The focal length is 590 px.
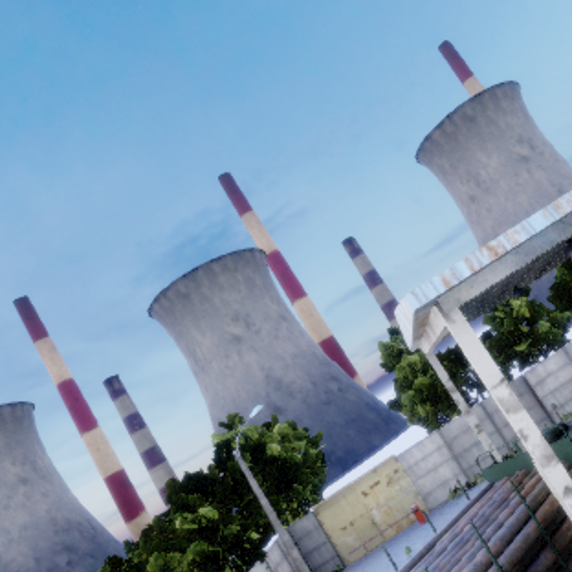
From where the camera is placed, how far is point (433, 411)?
41.8m

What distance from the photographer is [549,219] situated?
8618mm

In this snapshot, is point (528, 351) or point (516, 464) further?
point (528, 351)

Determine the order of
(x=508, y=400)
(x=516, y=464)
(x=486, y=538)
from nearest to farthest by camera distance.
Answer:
(x=508, y=400) < (x=486, y=538) < (x=516, y=464)

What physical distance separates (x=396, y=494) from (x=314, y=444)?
17.1m

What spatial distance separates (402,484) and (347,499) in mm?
3367

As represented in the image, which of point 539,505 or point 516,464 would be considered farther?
point 516,464

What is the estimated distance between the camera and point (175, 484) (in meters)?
34.8

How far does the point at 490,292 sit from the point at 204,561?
20.5m

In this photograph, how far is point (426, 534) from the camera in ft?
96.9

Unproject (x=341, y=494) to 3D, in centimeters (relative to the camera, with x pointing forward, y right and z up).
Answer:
(3464, 353, -1237)

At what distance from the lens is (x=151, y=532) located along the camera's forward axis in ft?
115

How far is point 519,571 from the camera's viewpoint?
1101 centimetres

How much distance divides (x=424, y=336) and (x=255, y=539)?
18.4 meters

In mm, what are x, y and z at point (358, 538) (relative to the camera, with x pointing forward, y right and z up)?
(34047, 4440, -14804)

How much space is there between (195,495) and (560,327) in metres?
24.2

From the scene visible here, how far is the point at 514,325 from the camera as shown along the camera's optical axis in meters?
36.5

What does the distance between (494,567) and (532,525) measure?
138 cm

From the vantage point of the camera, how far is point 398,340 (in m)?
48.8

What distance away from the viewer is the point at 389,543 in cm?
3275

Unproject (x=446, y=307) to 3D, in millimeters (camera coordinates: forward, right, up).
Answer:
(9169, 2630, -354)

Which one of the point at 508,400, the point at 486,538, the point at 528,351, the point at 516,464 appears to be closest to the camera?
the point at 508,400
